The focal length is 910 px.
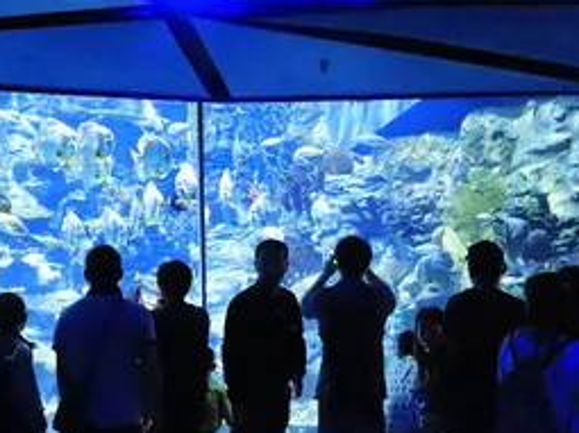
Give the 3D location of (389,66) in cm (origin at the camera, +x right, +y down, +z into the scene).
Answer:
(78, -119, 729)

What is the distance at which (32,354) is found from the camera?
187 inches

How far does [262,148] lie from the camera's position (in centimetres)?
2052

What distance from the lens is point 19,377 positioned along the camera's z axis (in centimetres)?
452

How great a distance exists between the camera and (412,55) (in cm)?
699

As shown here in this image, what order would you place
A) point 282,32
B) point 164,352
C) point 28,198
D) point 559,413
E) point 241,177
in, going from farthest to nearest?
point 28,198, point 241,177, point 282,32, point 164,352, point 559,413

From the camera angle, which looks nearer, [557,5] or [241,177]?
[557,5]

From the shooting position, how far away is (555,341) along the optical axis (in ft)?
12.9

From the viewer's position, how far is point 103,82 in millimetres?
7436

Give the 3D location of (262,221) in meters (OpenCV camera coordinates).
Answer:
(-0.63, 0.10, 20.59)

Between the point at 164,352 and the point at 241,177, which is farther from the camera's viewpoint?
the point at 241,177

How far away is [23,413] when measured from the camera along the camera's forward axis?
455 cm

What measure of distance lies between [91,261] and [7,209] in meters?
17.0

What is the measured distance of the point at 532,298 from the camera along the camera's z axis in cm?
396

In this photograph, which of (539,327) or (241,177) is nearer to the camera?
(539,327)

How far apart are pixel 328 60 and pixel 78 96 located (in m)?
2.29

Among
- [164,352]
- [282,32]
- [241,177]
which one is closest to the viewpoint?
[164,352]

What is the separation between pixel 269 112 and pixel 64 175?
21.2 ft

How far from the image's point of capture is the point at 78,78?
730 centimetres

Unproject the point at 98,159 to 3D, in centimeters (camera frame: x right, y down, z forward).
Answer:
(-304, -90, 1432)

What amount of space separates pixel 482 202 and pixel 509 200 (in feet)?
2.08

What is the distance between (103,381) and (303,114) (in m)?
18.4

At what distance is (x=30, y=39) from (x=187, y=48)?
114cm
